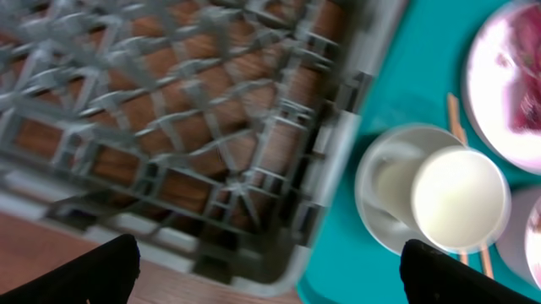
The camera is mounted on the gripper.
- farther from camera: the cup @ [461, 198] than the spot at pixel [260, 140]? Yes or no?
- No.
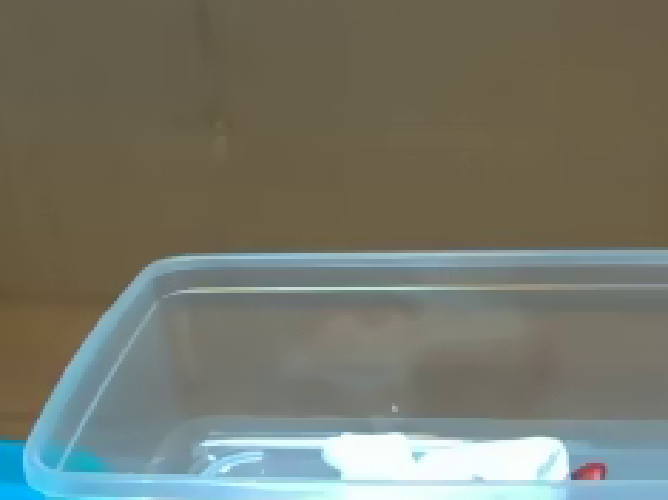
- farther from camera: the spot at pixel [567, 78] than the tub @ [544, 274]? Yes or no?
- Yes.
